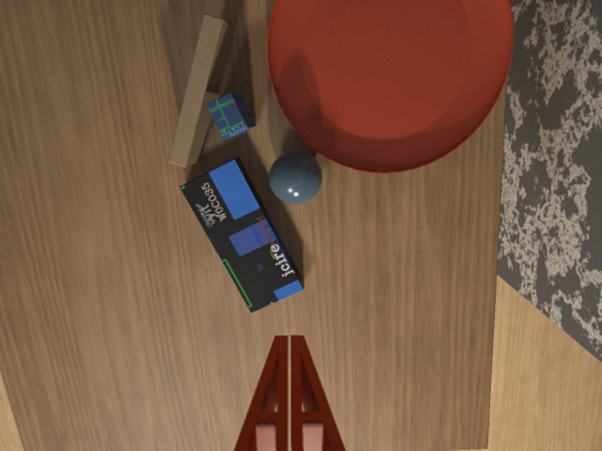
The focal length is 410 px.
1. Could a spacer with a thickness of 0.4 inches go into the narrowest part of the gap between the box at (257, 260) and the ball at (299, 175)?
Yes
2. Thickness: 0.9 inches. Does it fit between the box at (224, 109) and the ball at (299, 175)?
Yes
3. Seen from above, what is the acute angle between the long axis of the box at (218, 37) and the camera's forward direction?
15 deg
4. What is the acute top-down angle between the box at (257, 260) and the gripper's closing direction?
64 deg
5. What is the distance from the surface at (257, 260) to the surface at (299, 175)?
4.6 inches
